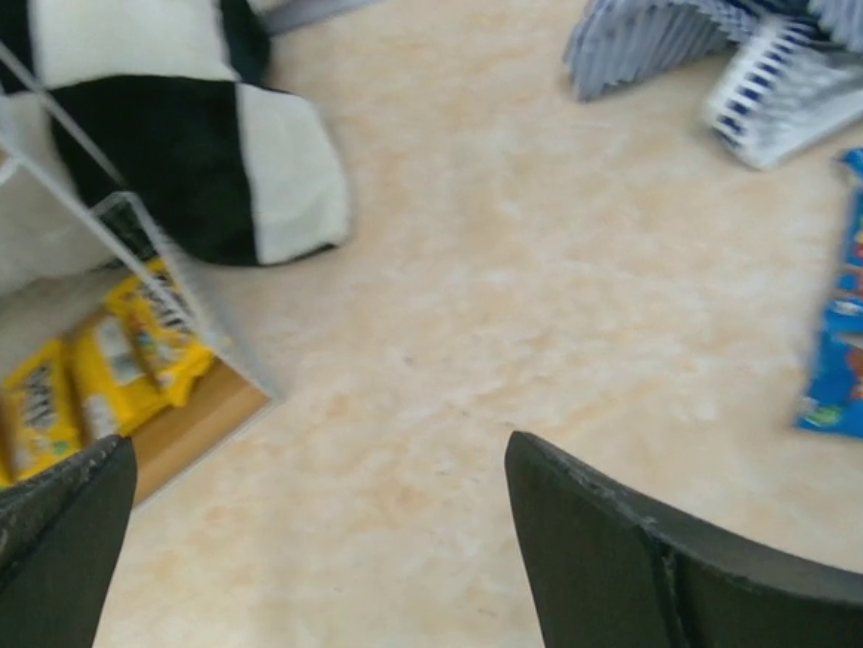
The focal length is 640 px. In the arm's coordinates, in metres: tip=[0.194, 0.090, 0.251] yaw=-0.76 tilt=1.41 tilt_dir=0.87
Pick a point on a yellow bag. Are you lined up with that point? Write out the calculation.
Yellow bag: at (37, 399)
Spot straight below the gripper: (477, 612)
Offset right in the image ≈ -0.316 m
Offset up in the image ≈ 0.167 m
Image right, in the arm's axes = (cos(yaw), sin(yaw)) = (cos(-0.76), sin(-0.76)) = (0.725, -0.689)
Image up, in the arm's axes = (-sin(yaw), cos(yaw)) = (0.689, 0.725)
Move = offset right × image right + offset up × image up = -0.316 × (0.725, -0.689) + 0.167 × (0.689, 0.725) = (-0.114, 0.339) m
New position = tip + move = (0.194, 0.090) + (-0.114, 0.339) = (0.080, 0.429) m
Distance to move = √((-0.114)² + 0.339²) = 0.358 m
Lined up (within 0.02 m)? 0.358 ≥ 0.02, so no
